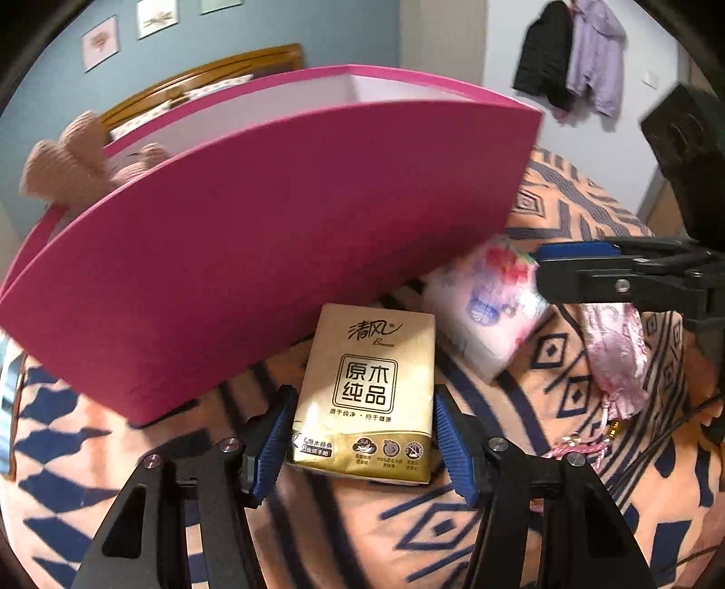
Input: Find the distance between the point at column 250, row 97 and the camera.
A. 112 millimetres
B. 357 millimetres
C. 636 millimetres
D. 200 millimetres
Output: D.
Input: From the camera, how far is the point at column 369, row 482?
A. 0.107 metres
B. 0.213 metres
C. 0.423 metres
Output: A.
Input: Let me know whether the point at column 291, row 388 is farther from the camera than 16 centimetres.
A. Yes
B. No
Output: B.
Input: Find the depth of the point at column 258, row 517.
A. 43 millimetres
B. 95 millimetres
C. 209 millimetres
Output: B.
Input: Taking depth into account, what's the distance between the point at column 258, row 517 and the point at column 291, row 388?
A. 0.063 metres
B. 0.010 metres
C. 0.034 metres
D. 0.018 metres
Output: A.
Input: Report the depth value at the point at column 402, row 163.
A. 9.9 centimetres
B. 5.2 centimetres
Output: A.
